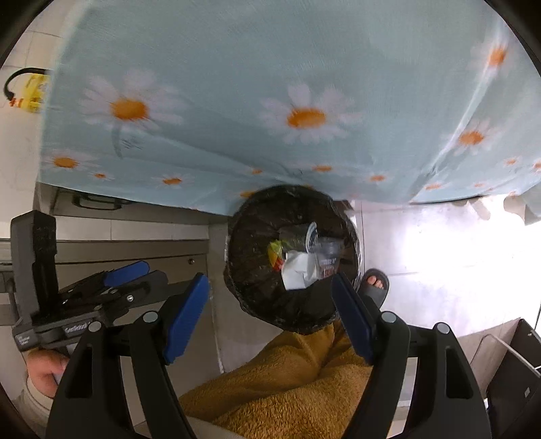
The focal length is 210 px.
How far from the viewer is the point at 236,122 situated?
110 millimetres

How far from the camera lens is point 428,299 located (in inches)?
24.71

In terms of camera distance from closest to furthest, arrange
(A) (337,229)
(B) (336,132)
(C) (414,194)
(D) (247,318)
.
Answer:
1. (B) (336,132)
2. (C) (414,194)
3. (A) (337,229)
4. (D) (247,318)

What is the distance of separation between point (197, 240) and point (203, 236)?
0.167 ft

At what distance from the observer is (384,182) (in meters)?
0.232

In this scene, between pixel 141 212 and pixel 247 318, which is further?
pixel 247 318

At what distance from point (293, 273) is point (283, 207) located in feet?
0.445

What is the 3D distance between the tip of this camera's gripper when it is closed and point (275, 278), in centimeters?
32.1

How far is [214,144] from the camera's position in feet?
0.456

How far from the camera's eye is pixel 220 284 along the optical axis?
1059 millimetres

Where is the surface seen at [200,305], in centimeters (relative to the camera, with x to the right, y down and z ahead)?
(-3.6, 4.3, 10.0)

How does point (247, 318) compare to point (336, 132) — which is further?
point (247, 318)

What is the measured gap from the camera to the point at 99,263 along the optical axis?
0.554 metres

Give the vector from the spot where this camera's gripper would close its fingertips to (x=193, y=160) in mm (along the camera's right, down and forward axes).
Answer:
(-68, -93, 43)

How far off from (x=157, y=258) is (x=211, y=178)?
0.723 meters

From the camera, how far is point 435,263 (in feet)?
2.044

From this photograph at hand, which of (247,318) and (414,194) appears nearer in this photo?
(414,194)

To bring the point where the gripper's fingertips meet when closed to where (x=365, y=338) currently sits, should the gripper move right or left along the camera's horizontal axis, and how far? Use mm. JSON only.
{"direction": "right", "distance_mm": 38}

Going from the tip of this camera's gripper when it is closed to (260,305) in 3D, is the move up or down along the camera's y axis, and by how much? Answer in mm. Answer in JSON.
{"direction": "down", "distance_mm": 118}

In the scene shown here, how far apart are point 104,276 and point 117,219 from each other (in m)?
0.591

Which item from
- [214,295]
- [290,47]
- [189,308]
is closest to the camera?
[290,47]

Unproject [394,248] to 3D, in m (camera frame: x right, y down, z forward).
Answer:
(0.501, 0.096, 0.709)

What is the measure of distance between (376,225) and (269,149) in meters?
0.730

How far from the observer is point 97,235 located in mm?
552

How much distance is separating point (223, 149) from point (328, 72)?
0.341 ft

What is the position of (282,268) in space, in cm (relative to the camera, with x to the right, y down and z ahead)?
(3.0, 9.3, 42.5)

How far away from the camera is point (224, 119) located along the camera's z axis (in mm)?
105
